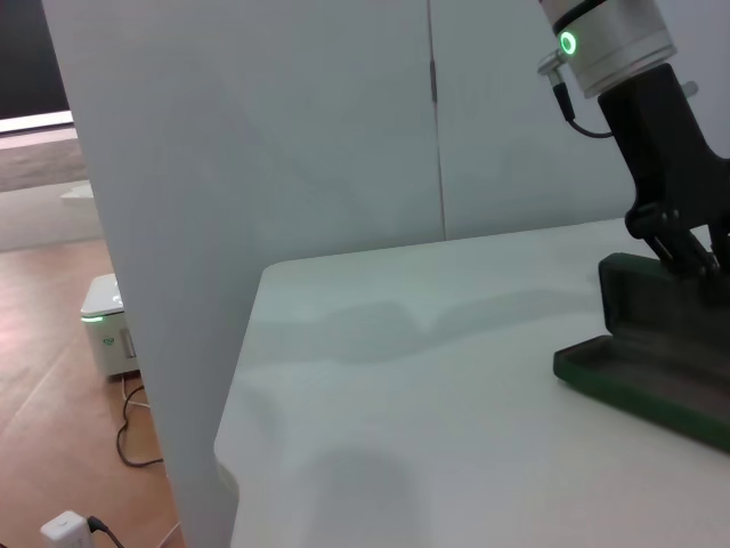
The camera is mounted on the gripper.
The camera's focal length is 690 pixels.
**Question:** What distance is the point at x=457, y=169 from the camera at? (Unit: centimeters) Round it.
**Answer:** 79

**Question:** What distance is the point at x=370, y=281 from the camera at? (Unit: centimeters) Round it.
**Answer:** 70

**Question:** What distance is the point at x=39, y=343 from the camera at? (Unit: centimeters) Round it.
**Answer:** 242

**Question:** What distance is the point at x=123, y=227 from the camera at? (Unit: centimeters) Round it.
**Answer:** 78

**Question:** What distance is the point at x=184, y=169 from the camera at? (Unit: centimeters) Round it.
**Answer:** 76

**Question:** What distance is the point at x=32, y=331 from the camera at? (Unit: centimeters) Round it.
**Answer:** 252

